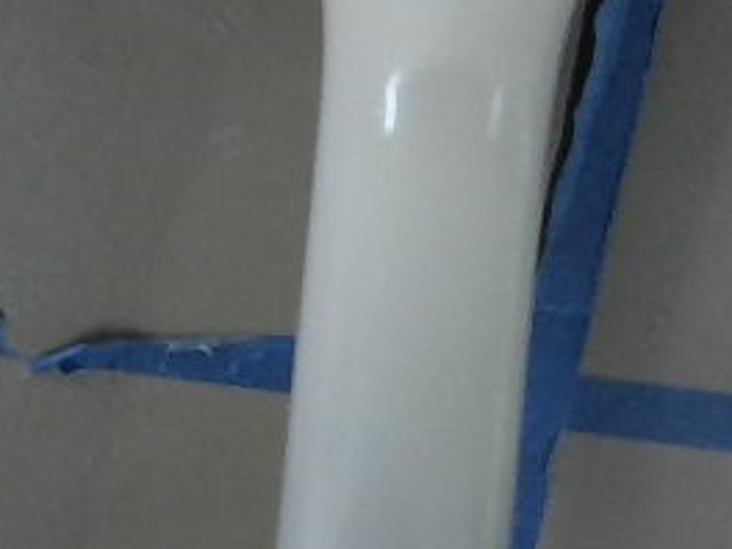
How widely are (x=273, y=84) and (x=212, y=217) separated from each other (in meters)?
0.022

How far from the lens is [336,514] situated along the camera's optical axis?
13.3 cm

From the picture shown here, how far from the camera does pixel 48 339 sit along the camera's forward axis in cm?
19.4

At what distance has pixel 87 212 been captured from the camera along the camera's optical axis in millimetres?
187

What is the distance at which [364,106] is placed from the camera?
5.09 inches

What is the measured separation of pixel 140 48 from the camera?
0.178 m

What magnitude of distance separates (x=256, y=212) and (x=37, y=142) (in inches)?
1.32

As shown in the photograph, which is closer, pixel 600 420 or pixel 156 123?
pixel 156 123

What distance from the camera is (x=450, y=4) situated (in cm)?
12.4

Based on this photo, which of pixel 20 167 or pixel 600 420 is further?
pixel 600 420

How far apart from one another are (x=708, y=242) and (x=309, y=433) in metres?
0.085

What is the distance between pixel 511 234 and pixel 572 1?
0.024 metres

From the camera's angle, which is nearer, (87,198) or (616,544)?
(87,198)

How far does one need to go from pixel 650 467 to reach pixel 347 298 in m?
0.092

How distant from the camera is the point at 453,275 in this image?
131 millimetres

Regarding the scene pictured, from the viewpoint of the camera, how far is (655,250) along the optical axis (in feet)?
0.638

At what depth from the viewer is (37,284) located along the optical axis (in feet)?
0.626

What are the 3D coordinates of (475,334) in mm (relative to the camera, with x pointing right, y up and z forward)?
(11, -6, 132)

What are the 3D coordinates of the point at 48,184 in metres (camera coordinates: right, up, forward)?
(-0.046, 0.013, 0.185)

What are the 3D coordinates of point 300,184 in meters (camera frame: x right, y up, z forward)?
(-0.010, 0.013, 0.188)

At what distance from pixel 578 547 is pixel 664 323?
0.041 m
